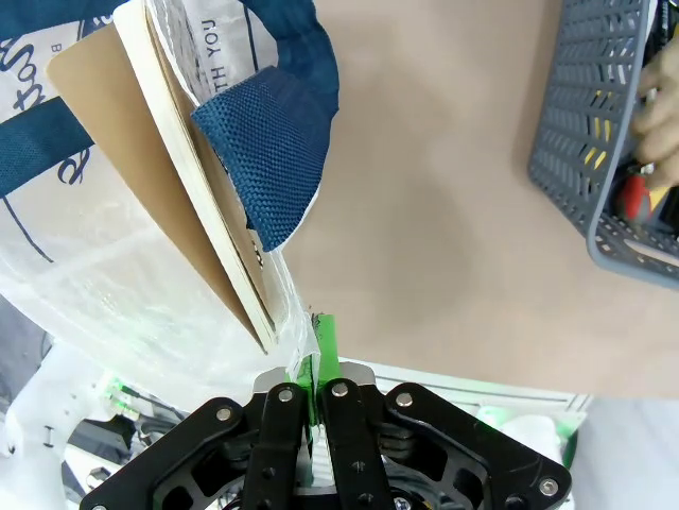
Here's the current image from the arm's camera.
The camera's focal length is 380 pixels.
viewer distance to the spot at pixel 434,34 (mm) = 263
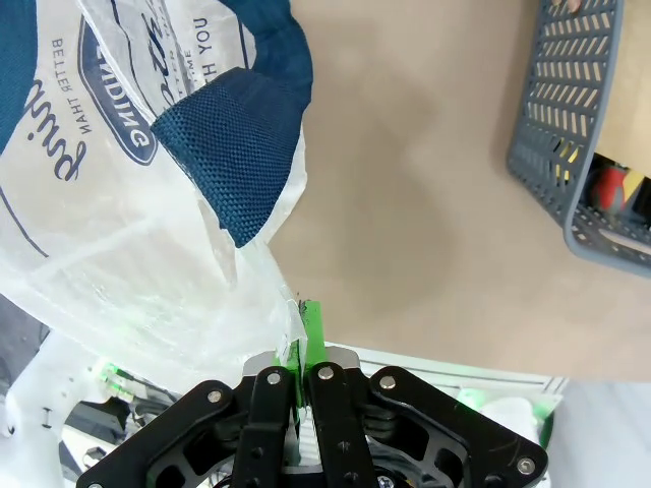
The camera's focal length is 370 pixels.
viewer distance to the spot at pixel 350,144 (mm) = 312
